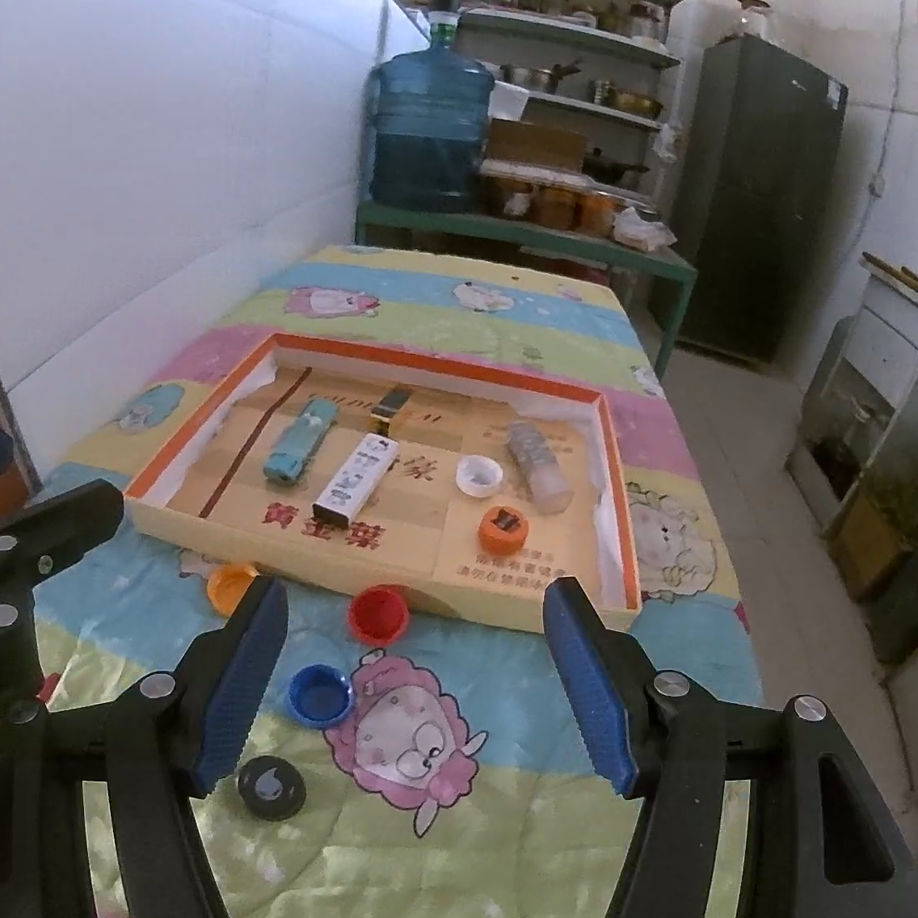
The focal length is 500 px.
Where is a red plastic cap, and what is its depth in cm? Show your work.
Position in the image: (376, 614)
Edge pixels: (347, 615), (408, 615)
Size in pixels = 408 - 347 = 61 px
Real size ≈ 3.1 cm
Depth = focal length * real size / size in pixels = 500 * 3.1 / 61 = 25.4 cm
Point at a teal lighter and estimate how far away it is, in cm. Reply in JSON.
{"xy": [300, 439], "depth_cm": 33.7}
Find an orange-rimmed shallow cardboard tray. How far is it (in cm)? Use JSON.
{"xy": [206, 498], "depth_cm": 30.6}
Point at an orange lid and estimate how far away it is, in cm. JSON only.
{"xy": [502, 530], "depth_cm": 29.5}
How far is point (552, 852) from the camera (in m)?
0.16
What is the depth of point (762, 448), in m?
1.41
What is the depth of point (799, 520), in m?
1.13
